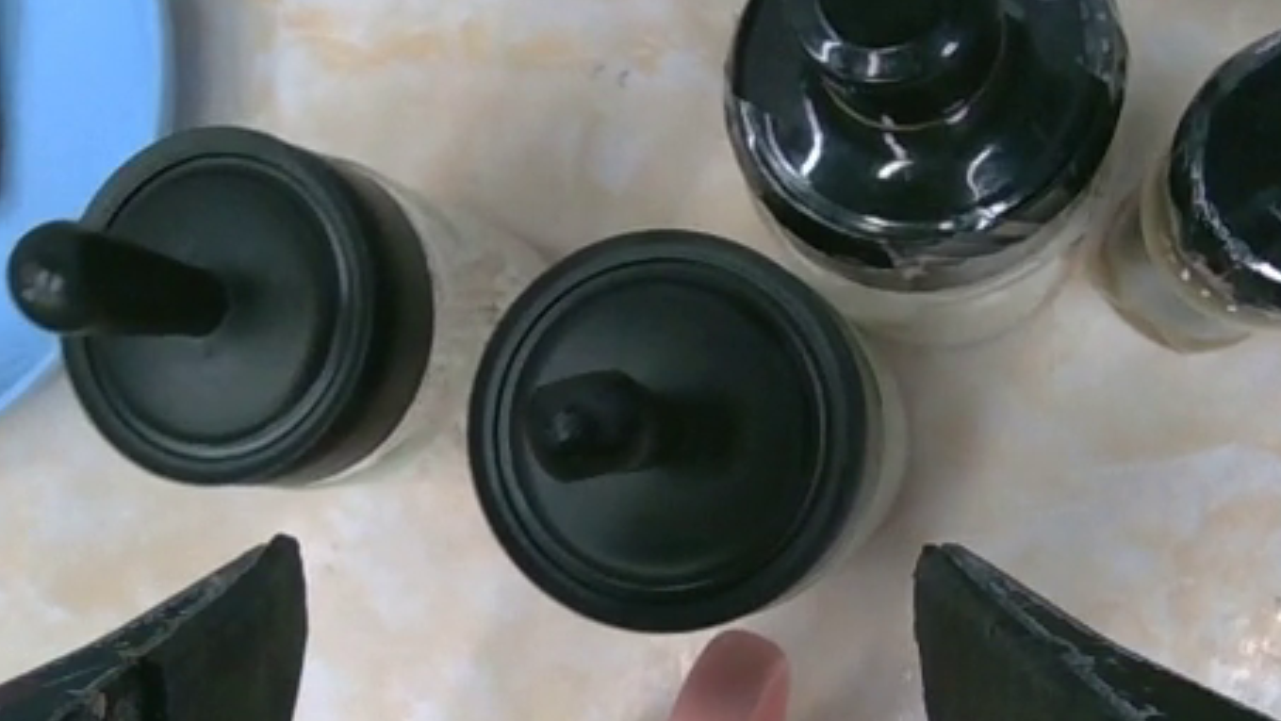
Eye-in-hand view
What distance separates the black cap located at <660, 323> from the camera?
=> 18.2 centimetres
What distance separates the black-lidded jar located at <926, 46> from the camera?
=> 14.3 centimetres
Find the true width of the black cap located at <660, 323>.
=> 6.2 centimetres
